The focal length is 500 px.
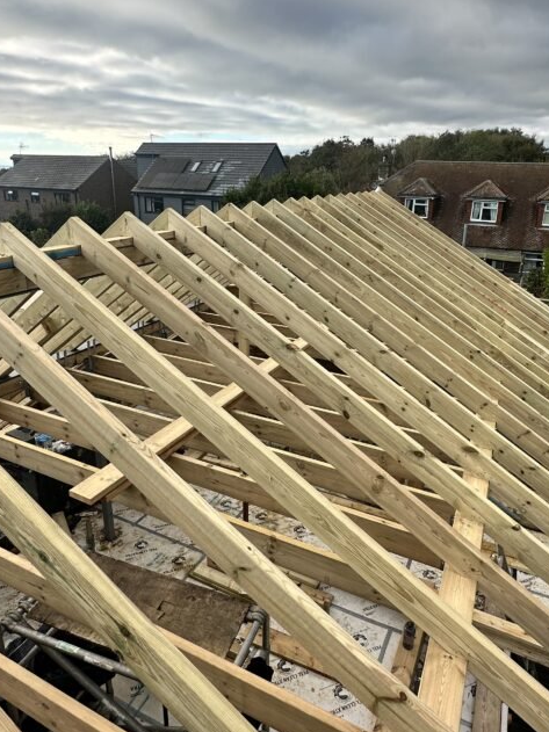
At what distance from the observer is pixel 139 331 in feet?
26.0

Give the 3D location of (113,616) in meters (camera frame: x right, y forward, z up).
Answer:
(-0.54, 1.83, -0.83)

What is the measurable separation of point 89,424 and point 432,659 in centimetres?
184

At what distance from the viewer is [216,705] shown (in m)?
1.70

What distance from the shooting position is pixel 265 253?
14.9 ft

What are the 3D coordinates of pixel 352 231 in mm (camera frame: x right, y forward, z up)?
(1030, 6357, 1799)

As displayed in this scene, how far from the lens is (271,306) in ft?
12.4

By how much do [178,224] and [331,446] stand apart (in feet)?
8.35

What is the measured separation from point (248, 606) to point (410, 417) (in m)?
1.89

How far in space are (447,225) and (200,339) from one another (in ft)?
73.8

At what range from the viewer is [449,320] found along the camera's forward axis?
514 cm

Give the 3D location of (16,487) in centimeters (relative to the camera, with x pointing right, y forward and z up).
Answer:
(-99, 204, -45)

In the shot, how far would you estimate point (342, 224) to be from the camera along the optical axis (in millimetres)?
6460

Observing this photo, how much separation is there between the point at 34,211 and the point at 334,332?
37.9m

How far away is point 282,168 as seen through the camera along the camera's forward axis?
31.7 meters

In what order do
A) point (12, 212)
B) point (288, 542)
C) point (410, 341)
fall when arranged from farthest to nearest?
point (12, 212) → point (410, 341) → point (288, 542)

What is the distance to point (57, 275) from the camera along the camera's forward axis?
2965mm

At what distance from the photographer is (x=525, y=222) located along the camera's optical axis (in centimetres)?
2119

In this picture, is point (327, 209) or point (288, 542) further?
point (327, 209)

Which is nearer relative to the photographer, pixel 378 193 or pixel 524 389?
pixel 524 389

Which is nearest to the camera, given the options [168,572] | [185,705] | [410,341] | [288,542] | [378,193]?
[185,705]

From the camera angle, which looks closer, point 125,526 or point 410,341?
point 410,341

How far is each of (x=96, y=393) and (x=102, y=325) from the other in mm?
2020
